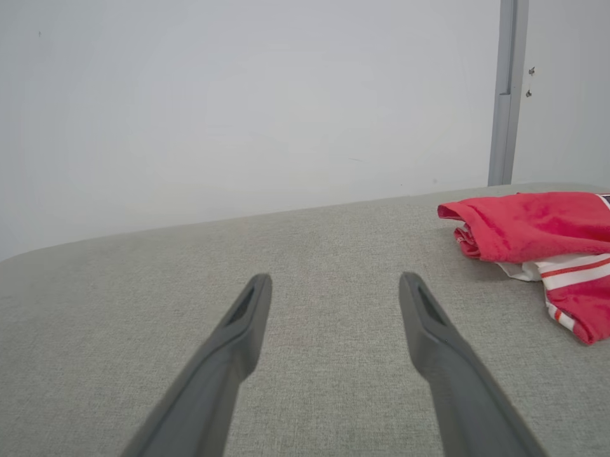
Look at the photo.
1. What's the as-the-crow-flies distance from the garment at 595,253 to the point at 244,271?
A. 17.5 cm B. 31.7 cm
B
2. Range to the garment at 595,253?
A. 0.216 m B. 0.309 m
A
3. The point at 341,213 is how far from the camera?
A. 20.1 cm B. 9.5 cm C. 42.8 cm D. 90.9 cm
C
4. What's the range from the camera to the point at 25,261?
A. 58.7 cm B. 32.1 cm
A
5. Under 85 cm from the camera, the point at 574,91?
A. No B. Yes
B
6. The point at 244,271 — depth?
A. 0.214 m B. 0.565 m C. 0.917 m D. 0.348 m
D
